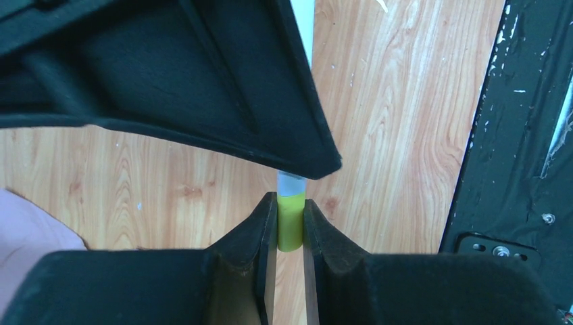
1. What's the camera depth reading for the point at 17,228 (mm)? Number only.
420
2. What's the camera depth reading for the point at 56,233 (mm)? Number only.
412
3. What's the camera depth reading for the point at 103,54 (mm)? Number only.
80
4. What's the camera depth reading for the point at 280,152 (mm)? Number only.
105
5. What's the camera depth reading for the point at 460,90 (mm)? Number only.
269
